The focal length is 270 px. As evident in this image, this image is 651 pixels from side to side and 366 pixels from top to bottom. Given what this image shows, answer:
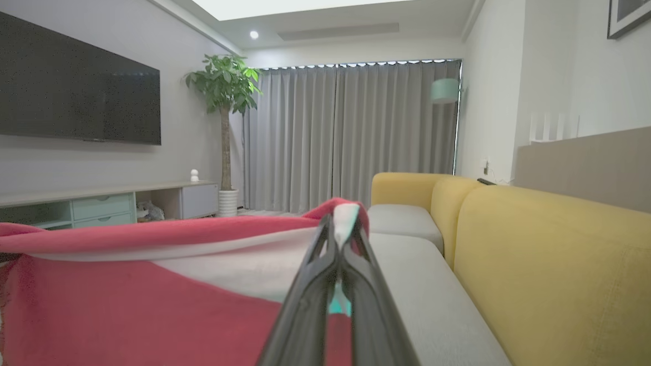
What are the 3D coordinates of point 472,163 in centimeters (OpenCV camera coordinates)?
(135.8, -17.7, 247.0)

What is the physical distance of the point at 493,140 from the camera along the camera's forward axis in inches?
75.05

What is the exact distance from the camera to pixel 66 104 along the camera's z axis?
1936mm

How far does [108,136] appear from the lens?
2.225 m

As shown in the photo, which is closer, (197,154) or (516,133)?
(516,133)

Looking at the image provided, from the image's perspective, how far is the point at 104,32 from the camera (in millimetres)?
2258

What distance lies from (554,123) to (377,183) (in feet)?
5.490

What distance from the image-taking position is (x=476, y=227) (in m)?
1.085

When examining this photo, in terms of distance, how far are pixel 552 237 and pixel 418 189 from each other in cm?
217.6

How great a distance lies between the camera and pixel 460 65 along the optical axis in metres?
3.331

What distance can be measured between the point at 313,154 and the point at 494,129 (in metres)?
2.387

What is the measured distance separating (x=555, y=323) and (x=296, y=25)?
11.989ft

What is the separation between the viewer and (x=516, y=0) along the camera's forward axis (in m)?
1.629

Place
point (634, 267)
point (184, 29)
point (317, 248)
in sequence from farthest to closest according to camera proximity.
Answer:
point (184, 29), point (634, 267), point (317, 248)

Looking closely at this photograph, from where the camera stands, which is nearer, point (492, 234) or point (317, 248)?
point (317, 248)

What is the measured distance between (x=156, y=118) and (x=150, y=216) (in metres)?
0.922

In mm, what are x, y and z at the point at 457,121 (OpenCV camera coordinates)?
(1635, -768, 3366)

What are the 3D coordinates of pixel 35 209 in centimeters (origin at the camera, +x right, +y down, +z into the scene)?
(-182.6, 16.4, 170.9)

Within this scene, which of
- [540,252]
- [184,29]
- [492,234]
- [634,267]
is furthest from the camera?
[184,29]

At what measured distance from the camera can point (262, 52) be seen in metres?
3.990

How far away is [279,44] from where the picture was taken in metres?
3.864

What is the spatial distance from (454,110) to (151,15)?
11.122 ft

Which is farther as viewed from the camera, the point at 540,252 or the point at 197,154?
the point at 197,154
